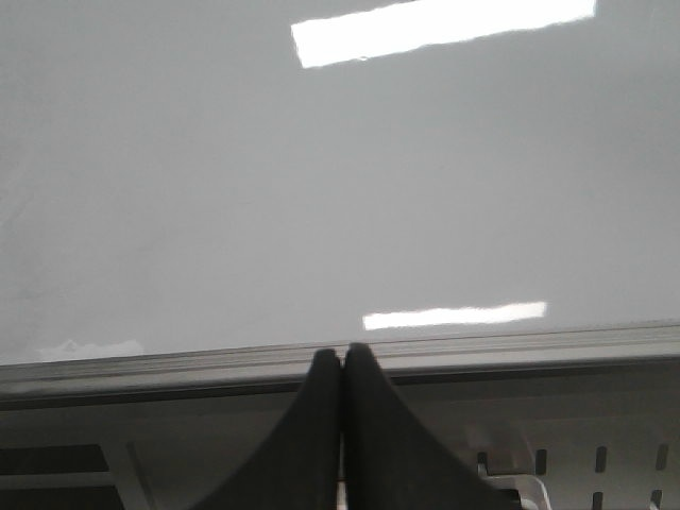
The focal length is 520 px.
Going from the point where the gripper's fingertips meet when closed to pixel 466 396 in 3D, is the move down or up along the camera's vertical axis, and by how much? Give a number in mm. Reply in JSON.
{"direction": "down", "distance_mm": 56}

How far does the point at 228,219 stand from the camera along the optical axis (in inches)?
12.44

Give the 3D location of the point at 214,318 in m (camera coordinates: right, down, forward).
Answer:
(-0.077, 0.044, 0.309)

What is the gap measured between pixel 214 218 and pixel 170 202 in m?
0.030

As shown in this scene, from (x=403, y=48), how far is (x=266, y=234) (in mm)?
139

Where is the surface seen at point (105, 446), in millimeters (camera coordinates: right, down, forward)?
(-170, 145, 374)

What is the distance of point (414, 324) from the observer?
0.959 feet

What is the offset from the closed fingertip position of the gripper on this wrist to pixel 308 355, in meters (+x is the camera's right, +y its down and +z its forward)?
(-0.021, 0.032, 0.179)

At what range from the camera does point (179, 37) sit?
33.6 cm

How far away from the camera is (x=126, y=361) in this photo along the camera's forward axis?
311 millimetres

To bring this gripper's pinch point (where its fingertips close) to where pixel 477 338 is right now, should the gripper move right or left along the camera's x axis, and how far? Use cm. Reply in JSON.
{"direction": "right", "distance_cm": 7.3}

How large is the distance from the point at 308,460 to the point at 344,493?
0.153 ft

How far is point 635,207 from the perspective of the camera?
0.286 m

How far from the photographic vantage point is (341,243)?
0.999 feet

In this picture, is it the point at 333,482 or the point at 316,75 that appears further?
the point at 316,75

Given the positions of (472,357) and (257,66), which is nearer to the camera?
(472,357)

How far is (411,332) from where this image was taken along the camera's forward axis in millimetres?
292

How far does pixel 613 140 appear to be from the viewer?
292 millimetres

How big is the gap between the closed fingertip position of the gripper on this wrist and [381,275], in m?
0.183

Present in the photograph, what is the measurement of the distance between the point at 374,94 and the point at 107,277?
0.198 m

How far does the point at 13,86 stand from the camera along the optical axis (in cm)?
35.2

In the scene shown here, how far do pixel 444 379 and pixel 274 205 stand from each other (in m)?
0.140

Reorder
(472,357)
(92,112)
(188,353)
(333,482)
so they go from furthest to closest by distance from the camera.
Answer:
(92,112) → (188,353) → (472,357) → (333,482)

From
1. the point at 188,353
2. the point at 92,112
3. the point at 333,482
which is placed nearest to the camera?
the point at 333,482

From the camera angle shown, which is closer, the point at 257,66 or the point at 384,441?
the point at 384,441

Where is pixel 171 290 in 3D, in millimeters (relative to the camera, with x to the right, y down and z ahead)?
(-104, 28, 315)

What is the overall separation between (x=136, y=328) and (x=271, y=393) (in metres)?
0.091
